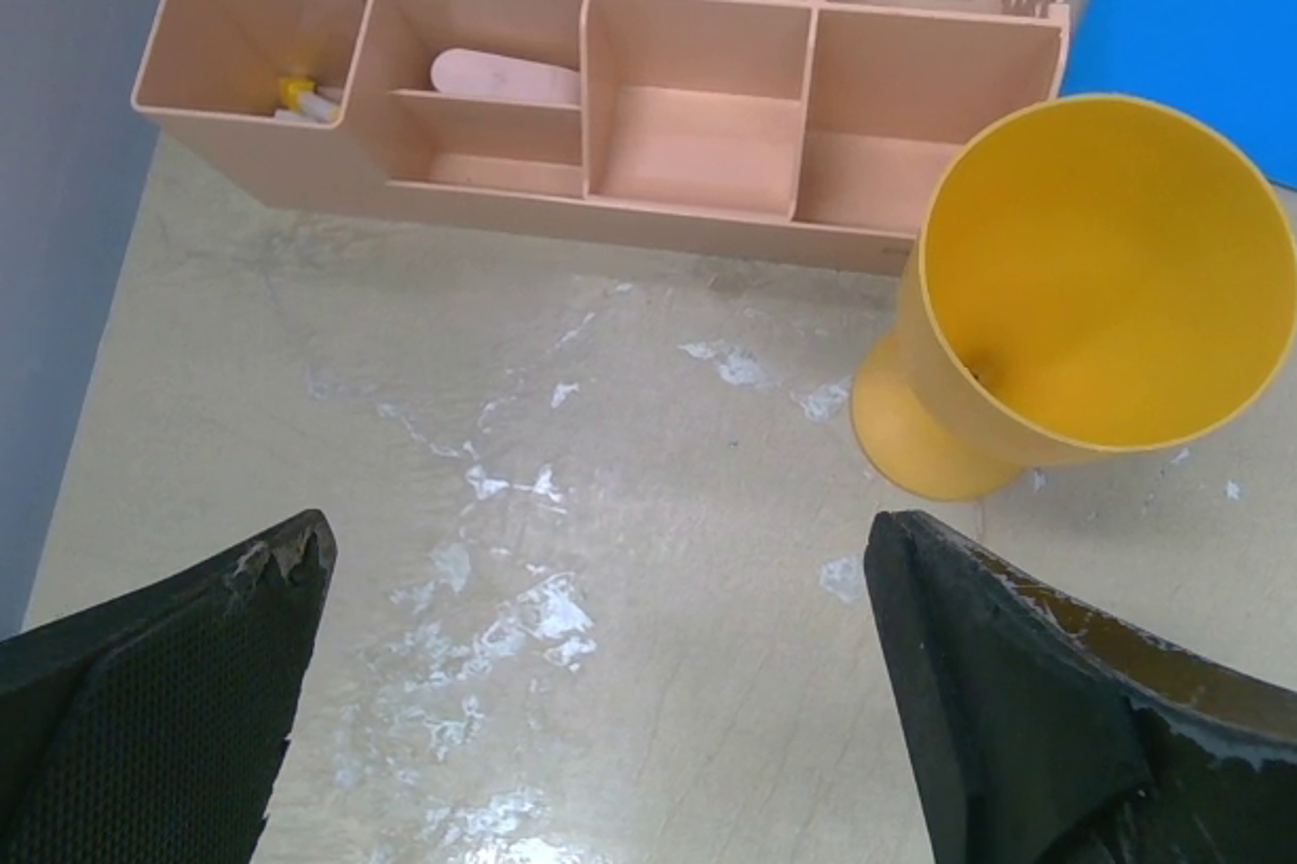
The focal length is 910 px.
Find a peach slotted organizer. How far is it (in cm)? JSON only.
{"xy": [812, 17], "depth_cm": 30.7}
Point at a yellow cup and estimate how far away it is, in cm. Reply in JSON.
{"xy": [1097, 298], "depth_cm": 26.5}
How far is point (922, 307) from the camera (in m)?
0.20
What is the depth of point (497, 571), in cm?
36.5
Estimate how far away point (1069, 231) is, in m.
0.25
